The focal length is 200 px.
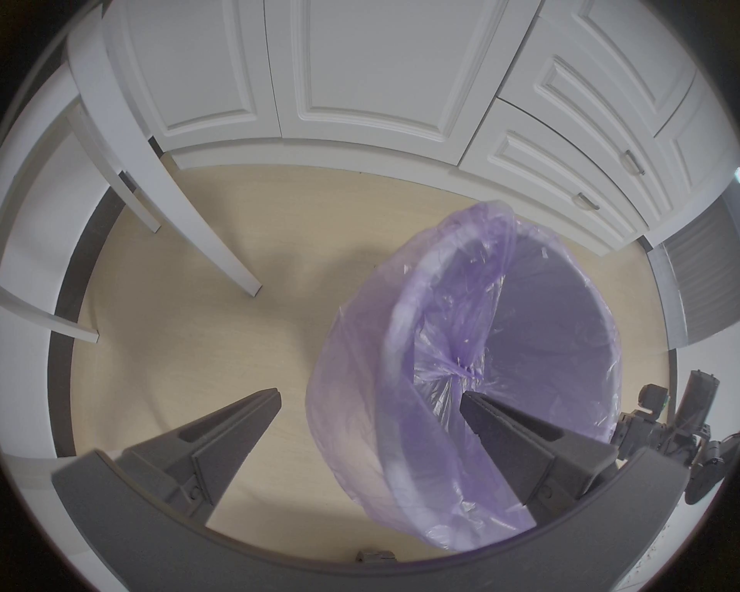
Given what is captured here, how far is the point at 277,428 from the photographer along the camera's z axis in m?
0.26

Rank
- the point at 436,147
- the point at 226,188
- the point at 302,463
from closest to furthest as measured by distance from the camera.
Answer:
the point at 302,463, the point at 436,147, the point at 226,188

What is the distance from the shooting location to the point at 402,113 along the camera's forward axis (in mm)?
296

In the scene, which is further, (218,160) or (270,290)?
(218,160)

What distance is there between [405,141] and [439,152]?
7.9 centimetres

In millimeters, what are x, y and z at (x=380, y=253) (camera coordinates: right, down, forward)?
(21, -85, 385)

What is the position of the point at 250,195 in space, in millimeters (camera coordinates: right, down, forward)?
(-282, -239, 397)

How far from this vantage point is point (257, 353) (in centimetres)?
29.6

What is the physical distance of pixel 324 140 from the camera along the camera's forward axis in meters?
0.37

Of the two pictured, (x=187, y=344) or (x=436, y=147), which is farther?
(x=436, y=147)

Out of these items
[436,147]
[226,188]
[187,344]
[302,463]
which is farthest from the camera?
[226,188]

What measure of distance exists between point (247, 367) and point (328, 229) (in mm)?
298

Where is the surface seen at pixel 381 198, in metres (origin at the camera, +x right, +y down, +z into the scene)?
(0.027, -0.228, 0.435)

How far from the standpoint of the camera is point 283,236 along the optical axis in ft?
1.22

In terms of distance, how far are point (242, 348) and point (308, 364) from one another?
119mm

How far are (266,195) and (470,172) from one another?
482 mm

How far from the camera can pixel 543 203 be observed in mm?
413

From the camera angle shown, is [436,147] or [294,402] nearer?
[294,402]

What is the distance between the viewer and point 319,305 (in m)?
0.34

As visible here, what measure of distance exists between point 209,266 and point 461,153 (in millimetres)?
582

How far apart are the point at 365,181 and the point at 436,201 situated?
7.18 inches

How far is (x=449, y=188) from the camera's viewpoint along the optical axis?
462mm

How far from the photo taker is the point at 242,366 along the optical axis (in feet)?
0.94
